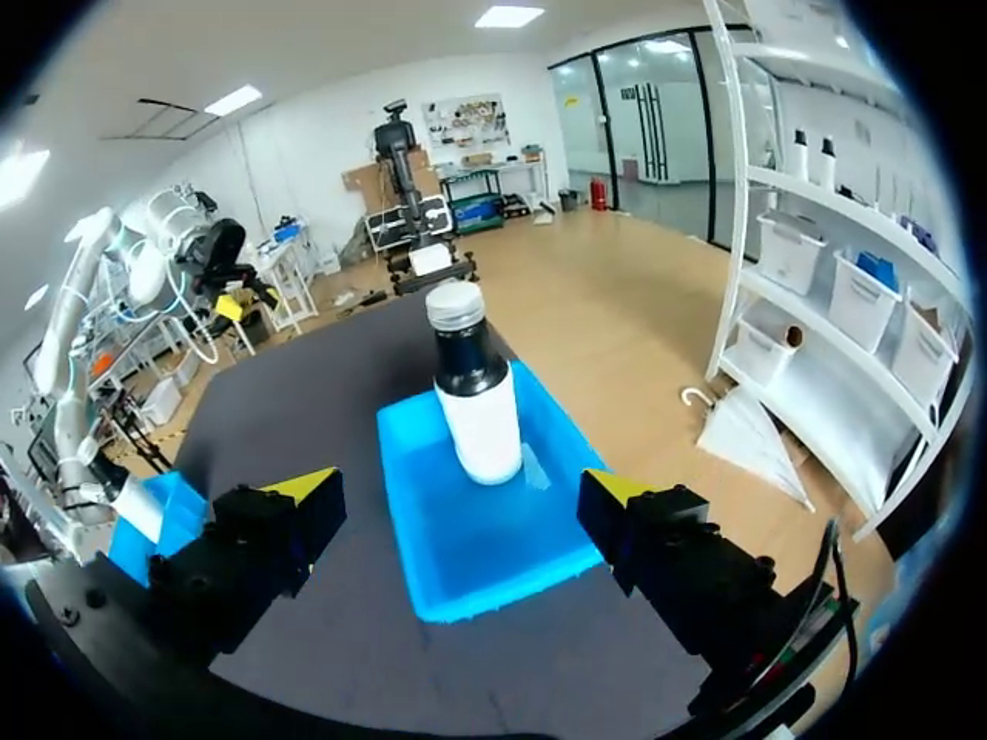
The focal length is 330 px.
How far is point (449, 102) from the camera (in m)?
3.321
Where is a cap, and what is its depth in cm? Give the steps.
Pixel: (454, 304)
Opposite edges: (428, 313), (481, 298)
Size in the image = √((481 − 428)² + (313 − 298)²) = 55 px
Real size ≈ 3.8 cm
Depth = focal length × real size / size in the image = 330 × 3.8 / 55 = 22.8 cm
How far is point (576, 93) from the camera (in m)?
3.229
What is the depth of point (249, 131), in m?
2.583
